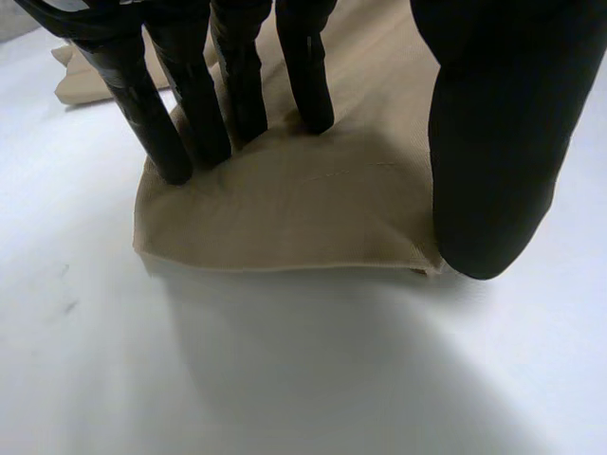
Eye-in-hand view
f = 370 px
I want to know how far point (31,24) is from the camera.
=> It's roughly 21.1 inches from the lens.
